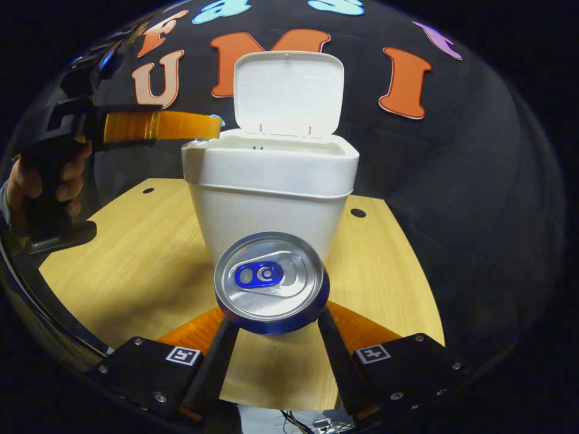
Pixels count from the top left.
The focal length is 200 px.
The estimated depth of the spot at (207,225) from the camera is 22.9 cm.
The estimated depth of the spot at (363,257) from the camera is 40.0 cm.
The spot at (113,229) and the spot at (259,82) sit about 57.8 cm from each other.
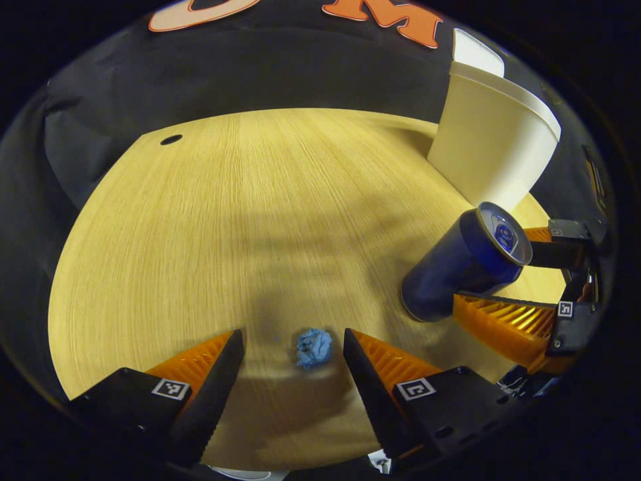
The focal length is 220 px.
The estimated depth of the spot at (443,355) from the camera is 14.9 cm.
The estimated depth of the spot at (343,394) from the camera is 12.3 cm.
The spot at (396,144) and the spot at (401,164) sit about 9.4 cm from each other.
